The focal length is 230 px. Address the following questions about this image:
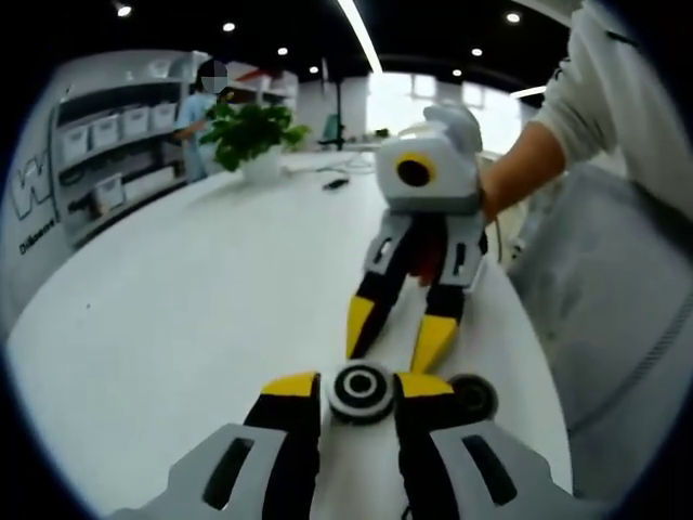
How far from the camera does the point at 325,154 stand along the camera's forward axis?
1442 mm

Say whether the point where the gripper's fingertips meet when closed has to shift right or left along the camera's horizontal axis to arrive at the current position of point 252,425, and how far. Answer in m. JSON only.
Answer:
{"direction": "left", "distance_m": 0.039}

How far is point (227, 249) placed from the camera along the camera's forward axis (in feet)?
1.00

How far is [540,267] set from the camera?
0.707 ft

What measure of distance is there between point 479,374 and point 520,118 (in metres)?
5.98

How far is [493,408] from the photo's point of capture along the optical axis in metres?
0.10

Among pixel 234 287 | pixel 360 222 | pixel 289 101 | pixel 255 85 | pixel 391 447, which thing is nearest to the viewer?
pixel 391 447

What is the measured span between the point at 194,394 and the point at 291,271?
0.560 ft

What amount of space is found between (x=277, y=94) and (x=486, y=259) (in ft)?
13.64

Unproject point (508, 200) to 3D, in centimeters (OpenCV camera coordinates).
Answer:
(18.7, -7.7, 22.2)

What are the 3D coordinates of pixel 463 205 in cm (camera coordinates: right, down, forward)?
(8.0, -4.3, 14.8)

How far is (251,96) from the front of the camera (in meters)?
2.56

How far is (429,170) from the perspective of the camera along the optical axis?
13.6 cm

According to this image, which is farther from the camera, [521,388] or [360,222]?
[360,222]

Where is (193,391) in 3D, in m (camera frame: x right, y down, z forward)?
(-0.119, 0.094, 0.122)

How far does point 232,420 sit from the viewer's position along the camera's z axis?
0.361 ft

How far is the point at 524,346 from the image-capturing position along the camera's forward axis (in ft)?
0.51

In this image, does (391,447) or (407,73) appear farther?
(407,73)

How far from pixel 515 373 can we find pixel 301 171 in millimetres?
913

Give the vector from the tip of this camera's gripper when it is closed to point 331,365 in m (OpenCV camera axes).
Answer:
(-0.018, 0.014, 0.040)

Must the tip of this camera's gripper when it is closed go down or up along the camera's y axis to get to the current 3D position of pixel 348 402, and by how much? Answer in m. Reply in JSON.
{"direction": "down", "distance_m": 0.019}

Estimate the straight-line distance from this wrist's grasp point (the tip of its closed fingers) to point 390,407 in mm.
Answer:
39

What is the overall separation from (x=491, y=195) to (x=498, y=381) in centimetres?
18.7

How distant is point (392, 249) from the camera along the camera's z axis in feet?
0.59

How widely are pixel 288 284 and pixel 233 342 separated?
3.50 inches

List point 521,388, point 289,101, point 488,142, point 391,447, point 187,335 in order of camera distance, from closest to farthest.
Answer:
point 391,447, point 521,388, point 187,335, point 289,101, point 488,142
